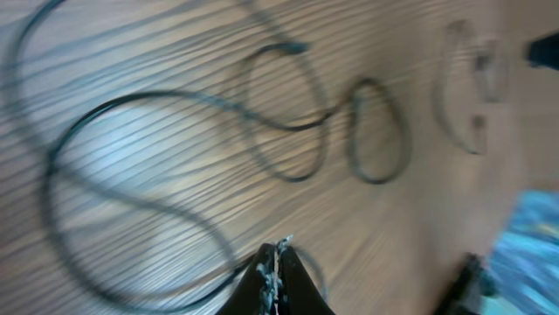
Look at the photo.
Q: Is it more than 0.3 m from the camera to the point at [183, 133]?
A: Nope.
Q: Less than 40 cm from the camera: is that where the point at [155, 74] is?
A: Yep.
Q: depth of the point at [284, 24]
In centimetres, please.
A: Approx. 27.9 cm.
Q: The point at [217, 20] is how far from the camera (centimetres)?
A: Approx. 23.7 cm.
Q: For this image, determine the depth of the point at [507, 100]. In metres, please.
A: Approx. 0.684 m.
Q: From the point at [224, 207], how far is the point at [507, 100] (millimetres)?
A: Approx. 769 mm.
